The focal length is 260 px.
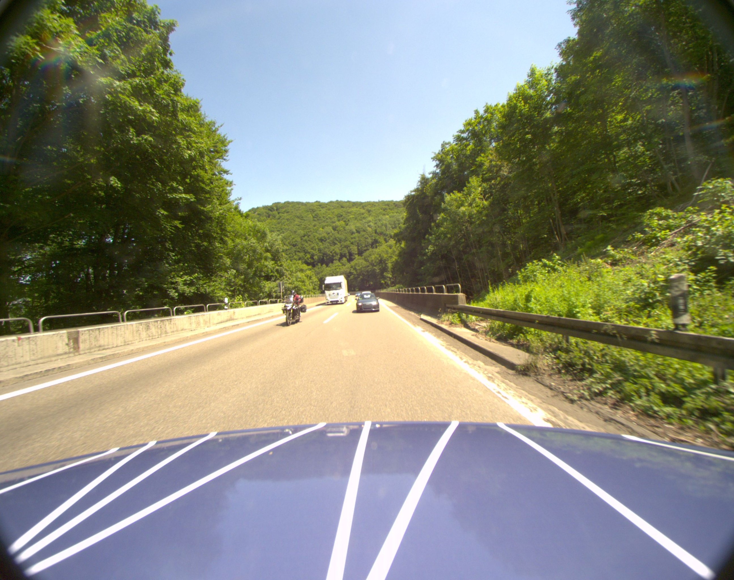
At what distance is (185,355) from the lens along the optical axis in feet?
25.6

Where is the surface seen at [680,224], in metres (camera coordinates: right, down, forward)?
(12.25, -2.69, 10.13)

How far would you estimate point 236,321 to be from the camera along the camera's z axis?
15.1m

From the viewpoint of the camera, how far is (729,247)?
5797 millimetres

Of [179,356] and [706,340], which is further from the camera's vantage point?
[179,356]

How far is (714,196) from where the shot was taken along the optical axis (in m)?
8.98

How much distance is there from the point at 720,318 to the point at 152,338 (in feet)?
49.1

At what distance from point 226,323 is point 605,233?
2597cm

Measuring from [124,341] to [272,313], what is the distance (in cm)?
1255

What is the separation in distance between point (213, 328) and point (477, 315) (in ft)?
39.8

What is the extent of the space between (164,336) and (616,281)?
1570cm

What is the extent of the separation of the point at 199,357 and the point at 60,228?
437 inches

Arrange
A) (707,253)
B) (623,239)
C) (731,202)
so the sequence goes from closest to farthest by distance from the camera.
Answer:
(707,253) < (731,202) < (623,239)

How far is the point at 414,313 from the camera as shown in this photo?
16.3m

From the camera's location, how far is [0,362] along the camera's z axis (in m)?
5.45

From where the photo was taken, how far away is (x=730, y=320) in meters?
4.58

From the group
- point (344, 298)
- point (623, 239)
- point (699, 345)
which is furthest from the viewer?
point (344, 298)

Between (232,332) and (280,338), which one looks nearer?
(280,338)

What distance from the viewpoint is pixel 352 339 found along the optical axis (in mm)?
8892

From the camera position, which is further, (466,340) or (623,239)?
(623,239)

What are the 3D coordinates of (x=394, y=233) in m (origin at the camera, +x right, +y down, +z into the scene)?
(7.09, -16.36, 70.82)

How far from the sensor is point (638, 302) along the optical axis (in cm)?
639

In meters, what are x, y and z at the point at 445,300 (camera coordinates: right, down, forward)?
(3.42, 0.32, 11.37)
